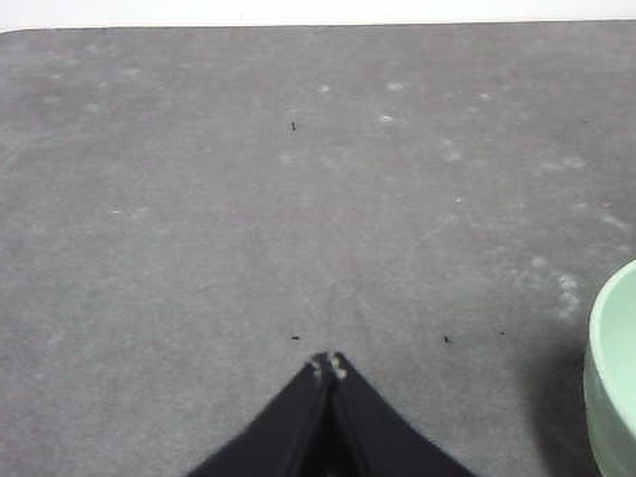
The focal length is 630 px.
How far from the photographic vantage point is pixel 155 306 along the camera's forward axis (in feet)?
1.096

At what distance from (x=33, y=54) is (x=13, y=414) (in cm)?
50.9

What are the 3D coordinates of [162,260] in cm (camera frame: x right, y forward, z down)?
(-9.0, 36.7, 1.3)

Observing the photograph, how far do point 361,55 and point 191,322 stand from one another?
1.390 feet

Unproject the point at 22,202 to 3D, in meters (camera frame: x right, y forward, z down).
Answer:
(-0.195, 0.420, -0.024)

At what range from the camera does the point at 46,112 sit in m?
0.543

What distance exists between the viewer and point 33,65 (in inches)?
25.35

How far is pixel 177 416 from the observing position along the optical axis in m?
0.273

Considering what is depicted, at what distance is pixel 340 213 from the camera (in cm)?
40.6

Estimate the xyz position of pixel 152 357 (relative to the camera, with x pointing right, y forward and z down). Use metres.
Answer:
(-0.079, 0.303, 0.057)

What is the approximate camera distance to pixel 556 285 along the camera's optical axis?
343mm

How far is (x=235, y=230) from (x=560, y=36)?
19.57 inches

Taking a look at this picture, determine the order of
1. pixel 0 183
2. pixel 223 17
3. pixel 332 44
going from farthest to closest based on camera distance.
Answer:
pixel 223 17, pixel 332 44, pixel 0 183

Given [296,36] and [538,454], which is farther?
[296,36]

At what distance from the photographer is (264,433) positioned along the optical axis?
0.310 ft

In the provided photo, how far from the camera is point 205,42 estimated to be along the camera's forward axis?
702 millimetres

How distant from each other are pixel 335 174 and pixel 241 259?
0.117 meters

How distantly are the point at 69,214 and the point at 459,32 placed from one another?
0.500 metres

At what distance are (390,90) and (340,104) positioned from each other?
5.7cm

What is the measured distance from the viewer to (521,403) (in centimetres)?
27.7

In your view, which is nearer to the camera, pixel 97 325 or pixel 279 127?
pixel 97 325

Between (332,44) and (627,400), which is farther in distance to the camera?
(332,44)

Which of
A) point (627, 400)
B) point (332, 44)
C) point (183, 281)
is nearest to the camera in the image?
point (627, 400)
